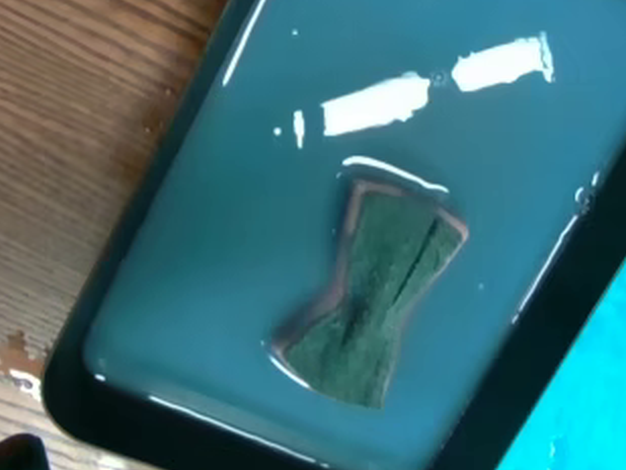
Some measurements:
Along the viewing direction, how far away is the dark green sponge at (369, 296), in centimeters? 26.9 centimeters.
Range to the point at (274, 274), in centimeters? 28.4 centimeters.
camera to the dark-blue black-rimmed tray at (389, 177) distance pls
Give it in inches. 11.0 inches.
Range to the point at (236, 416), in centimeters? 30.0 centimeters.
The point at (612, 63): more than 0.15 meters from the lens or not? Yes.
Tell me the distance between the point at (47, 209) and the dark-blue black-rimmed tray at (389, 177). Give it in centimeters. 13.9 centimeters.
